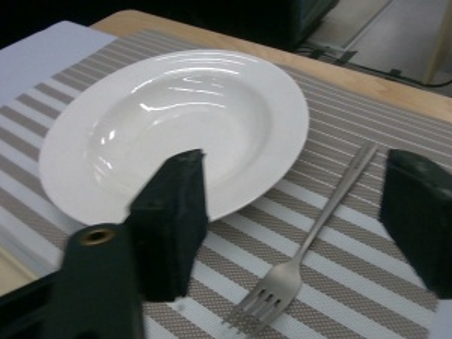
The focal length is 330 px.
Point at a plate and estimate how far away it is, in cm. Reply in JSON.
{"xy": [211, 101], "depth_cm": 31.5}
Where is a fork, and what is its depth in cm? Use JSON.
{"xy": [261, 306], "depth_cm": 20.2}
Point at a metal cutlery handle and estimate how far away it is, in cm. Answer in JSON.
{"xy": [365, 154], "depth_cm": 27.6}
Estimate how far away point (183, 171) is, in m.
0.087
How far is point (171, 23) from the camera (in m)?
0.488
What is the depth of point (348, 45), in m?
1.700
